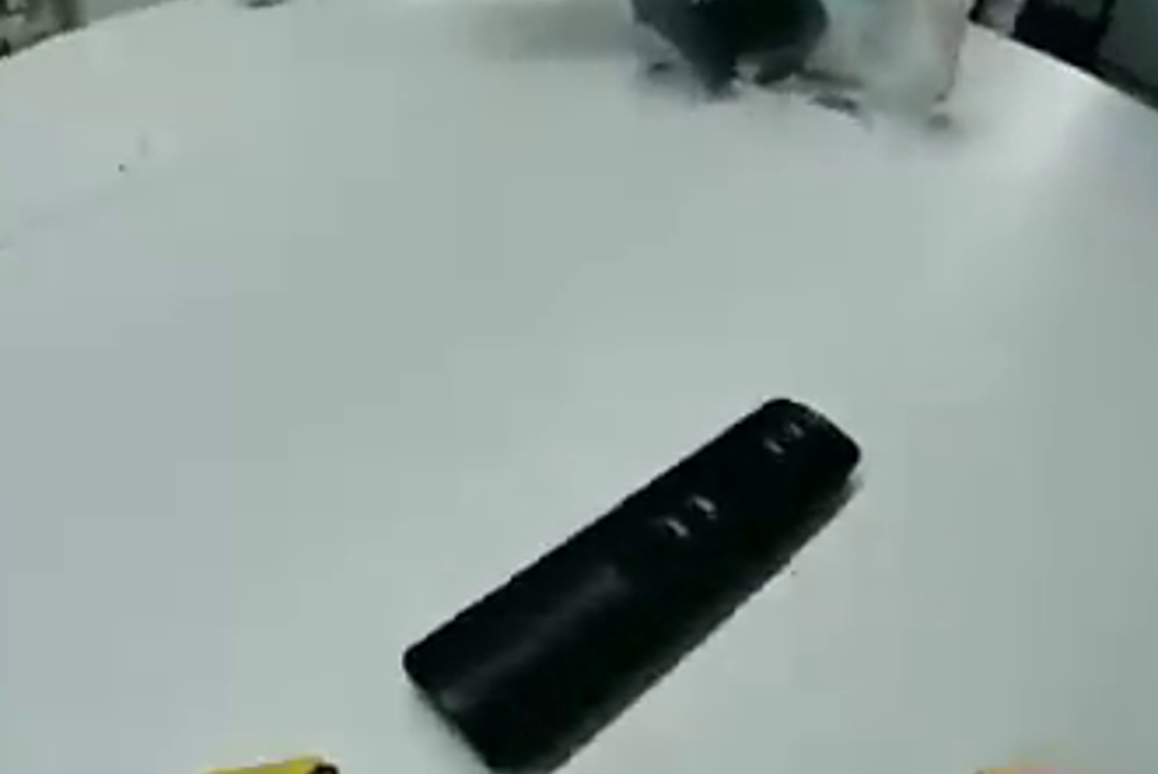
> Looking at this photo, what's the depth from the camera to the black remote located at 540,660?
About 16.2 cm.
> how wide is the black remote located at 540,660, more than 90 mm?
No.
